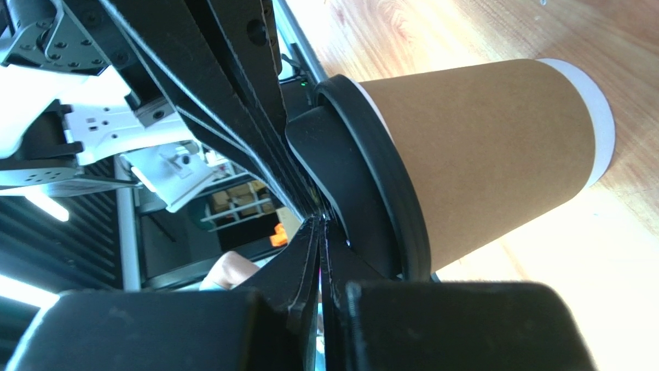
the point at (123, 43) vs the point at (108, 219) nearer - The point at (123, 43)
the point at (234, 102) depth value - 0.132 m
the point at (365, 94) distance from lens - 0.119 m
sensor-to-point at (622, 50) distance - 0.120 m
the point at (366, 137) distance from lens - 0.110 m
